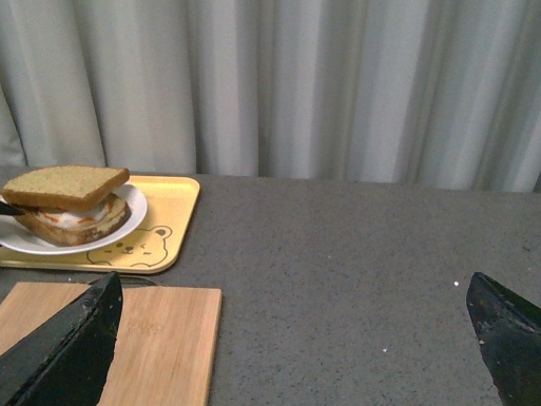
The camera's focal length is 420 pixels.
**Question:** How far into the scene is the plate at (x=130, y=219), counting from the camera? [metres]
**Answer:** It's roughly 0.55 metres from the lens.

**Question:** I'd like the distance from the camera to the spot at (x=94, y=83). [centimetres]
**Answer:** It's roughly 67 centimetres from the lens.

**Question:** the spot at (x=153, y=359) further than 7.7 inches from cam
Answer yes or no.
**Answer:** Yes.

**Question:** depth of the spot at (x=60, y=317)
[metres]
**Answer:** Its depth is about 0.08 metres.

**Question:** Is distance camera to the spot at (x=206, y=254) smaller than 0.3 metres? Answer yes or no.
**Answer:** No.

